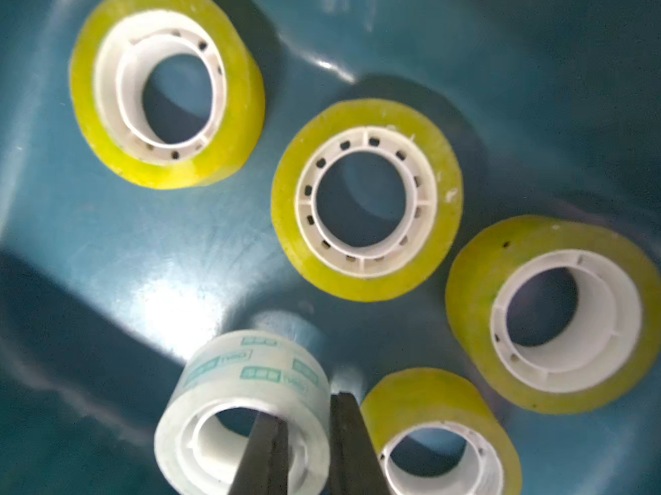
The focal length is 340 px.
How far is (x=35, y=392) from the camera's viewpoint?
11.2 centimetres

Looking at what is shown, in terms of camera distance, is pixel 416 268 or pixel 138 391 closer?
pixel 416 268

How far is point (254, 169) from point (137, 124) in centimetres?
3.5

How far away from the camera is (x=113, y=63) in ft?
0.280

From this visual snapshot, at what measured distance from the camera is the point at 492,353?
9.3cm

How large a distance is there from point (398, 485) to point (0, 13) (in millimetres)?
177

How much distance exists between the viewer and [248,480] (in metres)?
0.066

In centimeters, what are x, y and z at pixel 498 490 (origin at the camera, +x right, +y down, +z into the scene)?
(4.6, 6.3, 10.0)

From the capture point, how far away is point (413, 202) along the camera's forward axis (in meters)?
0.088

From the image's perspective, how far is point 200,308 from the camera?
0.366ft

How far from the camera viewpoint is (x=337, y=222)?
102 millimetres

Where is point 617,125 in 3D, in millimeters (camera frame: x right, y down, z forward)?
(76, -31, 94)

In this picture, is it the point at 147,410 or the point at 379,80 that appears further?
the point at 147,410

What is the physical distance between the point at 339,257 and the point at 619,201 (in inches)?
3.10

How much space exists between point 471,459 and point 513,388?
31 mm

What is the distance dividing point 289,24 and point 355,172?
0.043 m

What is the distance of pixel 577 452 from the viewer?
115 millimetres

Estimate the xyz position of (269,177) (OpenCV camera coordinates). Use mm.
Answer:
(-19, -21, 103)

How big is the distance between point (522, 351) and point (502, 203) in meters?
0.040

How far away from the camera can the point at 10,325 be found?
11.4 centimetres
